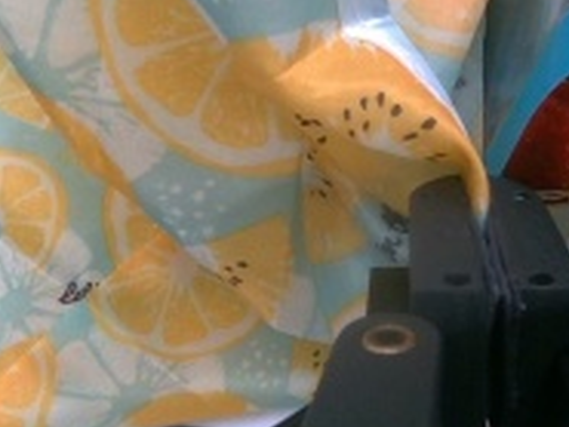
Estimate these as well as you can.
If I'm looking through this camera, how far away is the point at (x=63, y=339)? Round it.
18 cm
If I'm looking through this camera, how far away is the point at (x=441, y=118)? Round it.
9 cm
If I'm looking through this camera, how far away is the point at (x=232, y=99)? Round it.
14 cm
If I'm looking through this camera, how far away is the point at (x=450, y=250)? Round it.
8 cm
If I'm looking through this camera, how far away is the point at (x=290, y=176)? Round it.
15 cm
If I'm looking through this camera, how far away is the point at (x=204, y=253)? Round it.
16 cm
